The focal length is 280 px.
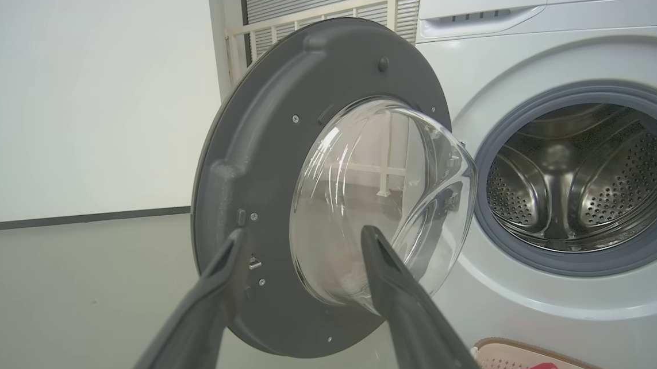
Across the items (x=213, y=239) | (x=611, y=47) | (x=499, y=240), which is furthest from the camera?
(x=499, y=240)

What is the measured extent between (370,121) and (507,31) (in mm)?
315

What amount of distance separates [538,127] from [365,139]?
645 millimetres

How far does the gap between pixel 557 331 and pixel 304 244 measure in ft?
1.793

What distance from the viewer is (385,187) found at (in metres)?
0.347

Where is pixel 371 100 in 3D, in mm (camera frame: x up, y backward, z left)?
(99, -332, -50)

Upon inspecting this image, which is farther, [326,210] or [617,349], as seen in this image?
[617,349]

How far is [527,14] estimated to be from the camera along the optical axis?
0.428m

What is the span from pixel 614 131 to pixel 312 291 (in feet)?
2.558

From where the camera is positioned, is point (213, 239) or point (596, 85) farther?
point (596, 85)

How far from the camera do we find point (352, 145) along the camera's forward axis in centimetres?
30.6

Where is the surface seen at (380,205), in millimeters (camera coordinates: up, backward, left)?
(-26, -341, -62)

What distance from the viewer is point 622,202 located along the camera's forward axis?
0.670 meters

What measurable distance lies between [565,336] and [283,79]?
66.4 centimetres

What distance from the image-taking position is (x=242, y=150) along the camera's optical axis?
0.249m

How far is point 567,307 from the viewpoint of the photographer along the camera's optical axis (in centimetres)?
51.7

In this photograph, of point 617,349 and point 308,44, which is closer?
point 308,44

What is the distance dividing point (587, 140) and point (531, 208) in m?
0.225

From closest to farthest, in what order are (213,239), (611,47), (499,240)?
(213,239), (611,47), (499,240)

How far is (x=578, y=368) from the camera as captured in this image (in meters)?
0.500

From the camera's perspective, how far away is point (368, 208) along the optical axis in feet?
1.072

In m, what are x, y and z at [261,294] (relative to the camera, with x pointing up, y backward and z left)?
(-0.116, -0.290, 0.070)

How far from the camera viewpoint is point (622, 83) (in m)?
0.399
